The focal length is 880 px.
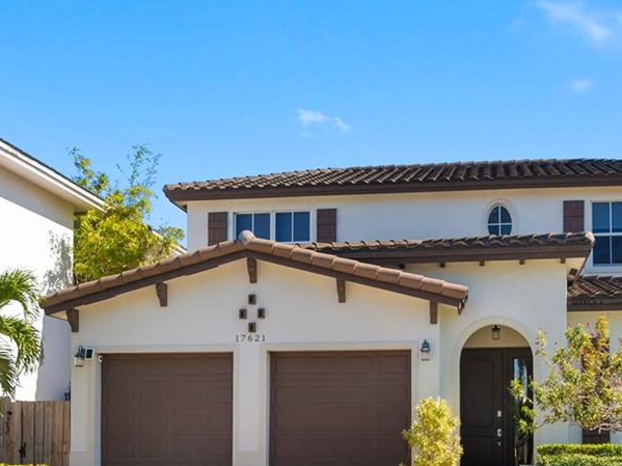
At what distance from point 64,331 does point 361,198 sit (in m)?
7.77

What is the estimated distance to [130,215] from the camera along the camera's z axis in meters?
27.9

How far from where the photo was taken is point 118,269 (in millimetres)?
27086

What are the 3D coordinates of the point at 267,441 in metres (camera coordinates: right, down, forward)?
(-0.73, 3.69, 15.69)

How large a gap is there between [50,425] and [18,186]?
667 centimetres

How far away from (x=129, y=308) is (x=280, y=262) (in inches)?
116

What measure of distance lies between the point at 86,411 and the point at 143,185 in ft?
48.1

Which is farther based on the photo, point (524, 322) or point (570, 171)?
point (570, 171)

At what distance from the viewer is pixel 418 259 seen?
1754cm

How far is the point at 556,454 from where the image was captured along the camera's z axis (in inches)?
515

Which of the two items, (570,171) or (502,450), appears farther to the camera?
(570,171)

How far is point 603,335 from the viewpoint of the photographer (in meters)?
12.8

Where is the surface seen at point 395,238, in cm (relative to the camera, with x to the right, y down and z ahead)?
(211, 14, 2180)

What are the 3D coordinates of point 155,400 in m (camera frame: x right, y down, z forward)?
(-2.74, 3.06, 16.59)

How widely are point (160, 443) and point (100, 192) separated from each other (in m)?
15.0

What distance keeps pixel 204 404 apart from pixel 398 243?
16.5 feet

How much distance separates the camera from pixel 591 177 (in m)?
20.2

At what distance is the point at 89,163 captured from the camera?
30.9 metres

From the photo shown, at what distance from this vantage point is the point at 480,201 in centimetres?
2141

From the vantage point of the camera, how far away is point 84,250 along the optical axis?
26763 mm
